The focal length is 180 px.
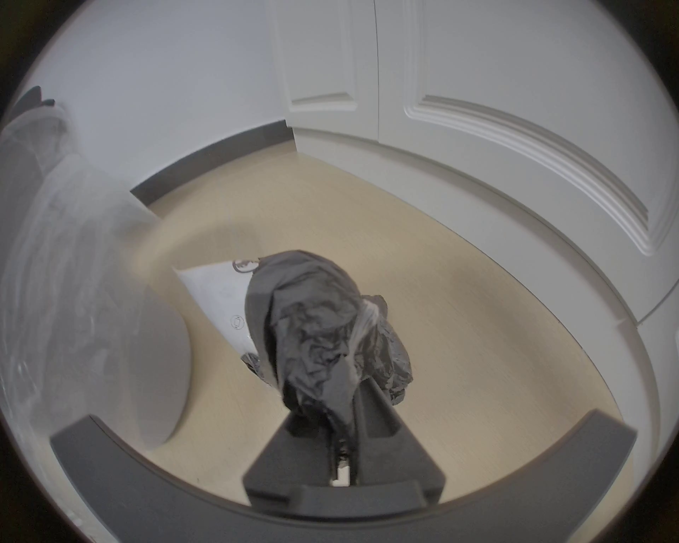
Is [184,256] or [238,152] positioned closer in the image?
[184,256]

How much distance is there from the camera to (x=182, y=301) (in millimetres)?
193

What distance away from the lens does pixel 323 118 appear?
306mm

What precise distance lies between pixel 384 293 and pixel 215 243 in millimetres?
265

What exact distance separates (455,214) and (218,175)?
671 millimetres

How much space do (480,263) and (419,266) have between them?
84 millimetres

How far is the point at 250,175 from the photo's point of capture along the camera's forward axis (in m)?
0.43

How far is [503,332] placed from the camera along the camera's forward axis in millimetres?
141

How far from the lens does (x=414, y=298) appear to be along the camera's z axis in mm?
177

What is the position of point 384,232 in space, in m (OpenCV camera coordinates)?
(0.061, -0.053, 0.241)

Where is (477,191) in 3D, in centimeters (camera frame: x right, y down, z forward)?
(15.5, -9.1, 16.7)

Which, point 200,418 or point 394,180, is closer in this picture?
point 200,418

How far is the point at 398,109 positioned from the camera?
0.18 metres

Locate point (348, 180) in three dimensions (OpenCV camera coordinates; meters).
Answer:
(0.018, -0.187, 0.349)

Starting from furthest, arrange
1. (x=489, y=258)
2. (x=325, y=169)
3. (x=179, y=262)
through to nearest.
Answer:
(x=325, y=169) → (x=179, y=262) → (x=489, y=258)

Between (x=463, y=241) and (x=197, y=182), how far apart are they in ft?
2.54

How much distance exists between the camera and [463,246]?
21.4cm

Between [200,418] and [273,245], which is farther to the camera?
[273,245]

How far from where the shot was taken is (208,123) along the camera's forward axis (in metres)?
0.44

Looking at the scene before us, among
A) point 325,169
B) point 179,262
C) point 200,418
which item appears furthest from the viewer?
point 325,169

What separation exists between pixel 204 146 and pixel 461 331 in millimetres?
856

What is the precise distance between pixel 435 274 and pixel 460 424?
0.490 ft

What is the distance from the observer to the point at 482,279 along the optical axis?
0.18 metres
